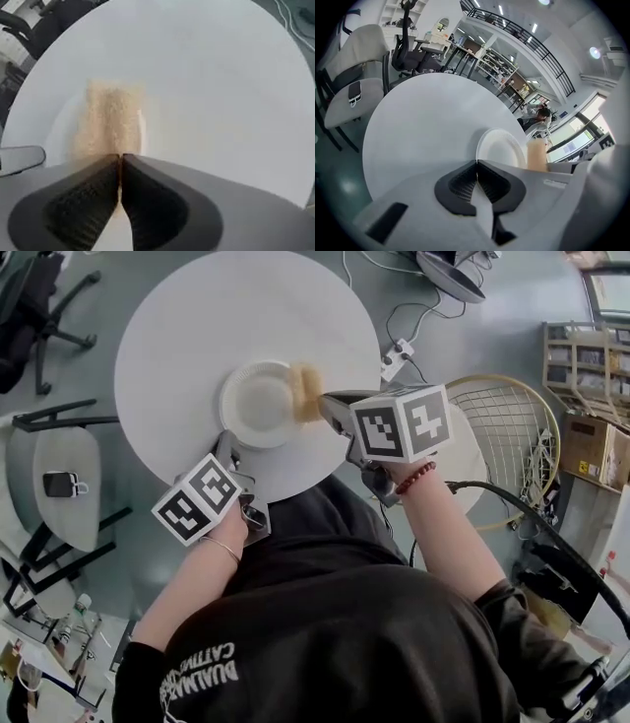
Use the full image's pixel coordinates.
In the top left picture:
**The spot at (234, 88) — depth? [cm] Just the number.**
16.2

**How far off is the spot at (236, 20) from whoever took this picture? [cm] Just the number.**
18.1

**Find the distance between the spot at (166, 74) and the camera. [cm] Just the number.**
19.7

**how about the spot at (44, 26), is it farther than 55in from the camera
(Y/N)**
N

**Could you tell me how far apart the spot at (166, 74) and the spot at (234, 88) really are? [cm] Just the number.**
7.7

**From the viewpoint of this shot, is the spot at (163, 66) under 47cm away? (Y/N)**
Y

